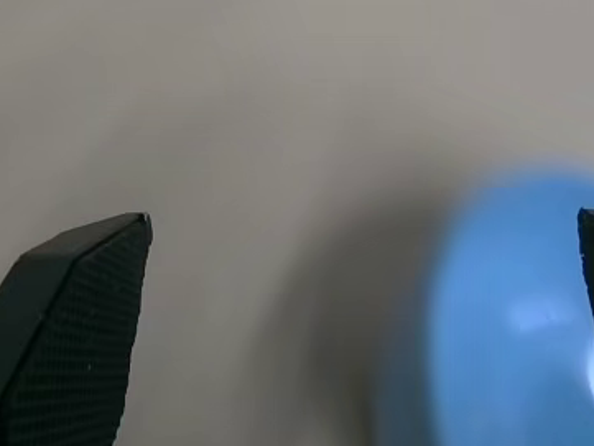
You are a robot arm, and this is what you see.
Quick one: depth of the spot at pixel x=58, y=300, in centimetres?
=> The depth is 7.1cm.
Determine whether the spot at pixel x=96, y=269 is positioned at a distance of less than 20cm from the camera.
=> Yep
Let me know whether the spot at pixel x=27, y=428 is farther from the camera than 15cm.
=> Nope
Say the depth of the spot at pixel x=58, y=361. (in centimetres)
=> Estimated at 7.0cm.
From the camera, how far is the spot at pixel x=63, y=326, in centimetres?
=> Looks like 7.1cm.
